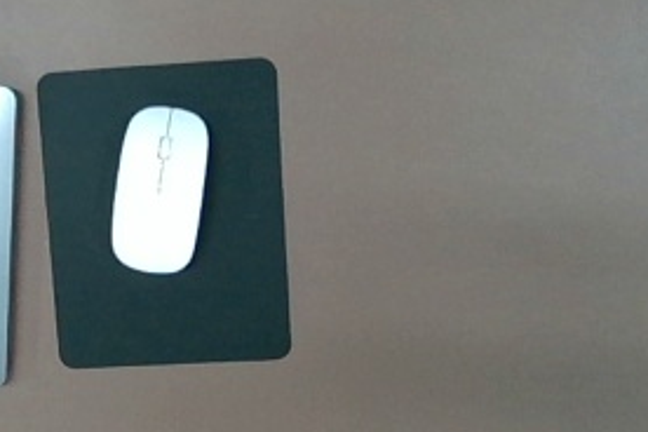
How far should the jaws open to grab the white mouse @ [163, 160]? I'd put it at 0.058 m.
